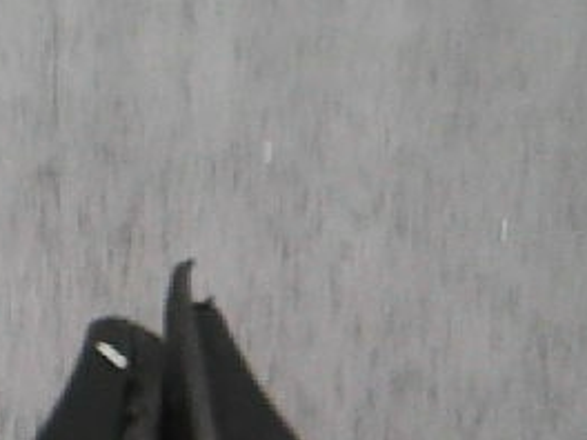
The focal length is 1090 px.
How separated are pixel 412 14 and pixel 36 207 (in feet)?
0.633

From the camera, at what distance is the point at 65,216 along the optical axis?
0.943 ft

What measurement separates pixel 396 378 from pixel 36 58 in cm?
18.5

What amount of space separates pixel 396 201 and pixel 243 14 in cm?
13.7

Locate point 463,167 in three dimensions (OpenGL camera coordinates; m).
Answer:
(0.048, 0.016, -0.327)

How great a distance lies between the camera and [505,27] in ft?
1.374

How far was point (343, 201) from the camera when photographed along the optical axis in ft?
1.004

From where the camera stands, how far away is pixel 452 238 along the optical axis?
0.295m

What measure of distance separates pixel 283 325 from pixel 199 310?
20 mm

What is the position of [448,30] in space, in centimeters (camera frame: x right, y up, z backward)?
(5.7, 7.1, -41.5)

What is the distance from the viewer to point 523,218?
306 mm

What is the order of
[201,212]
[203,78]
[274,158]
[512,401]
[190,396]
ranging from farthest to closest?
[203,78], [274,158], [201,212], [512,401], [190,396]

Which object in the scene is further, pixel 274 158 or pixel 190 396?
pixel 274 158

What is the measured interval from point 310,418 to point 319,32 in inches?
7.99

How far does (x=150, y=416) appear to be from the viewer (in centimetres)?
9.3

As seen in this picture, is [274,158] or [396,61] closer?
[274,158]

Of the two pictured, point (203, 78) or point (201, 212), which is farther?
point (203, 78)

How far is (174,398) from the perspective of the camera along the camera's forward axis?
0.096m

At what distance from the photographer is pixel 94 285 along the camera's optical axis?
26.4 centimetres

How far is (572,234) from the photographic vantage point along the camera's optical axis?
0.990 ft

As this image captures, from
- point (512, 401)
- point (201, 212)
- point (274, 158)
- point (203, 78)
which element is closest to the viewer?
point (512, 401)

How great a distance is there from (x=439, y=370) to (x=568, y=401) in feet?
0.086

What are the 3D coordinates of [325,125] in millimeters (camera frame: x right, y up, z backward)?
(10, 29, -343)
